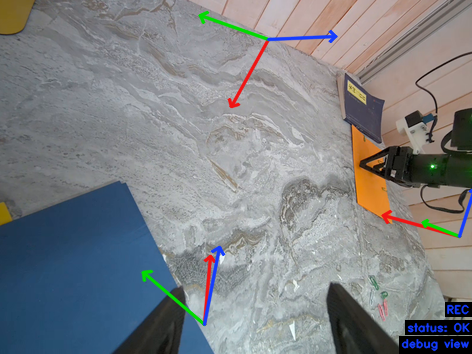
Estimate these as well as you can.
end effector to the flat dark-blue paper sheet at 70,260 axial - 5.2 cm
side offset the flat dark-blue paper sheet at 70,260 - 14.8 cm to the left
